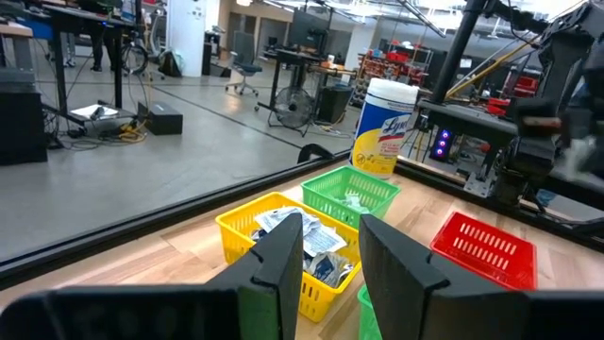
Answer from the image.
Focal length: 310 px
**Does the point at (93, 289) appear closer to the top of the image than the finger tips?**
No.

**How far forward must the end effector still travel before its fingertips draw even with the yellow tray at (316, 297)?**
Around 6 inches to go.

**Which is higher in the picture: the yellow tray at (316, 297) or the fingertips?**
The fingertips are higher in the picture.

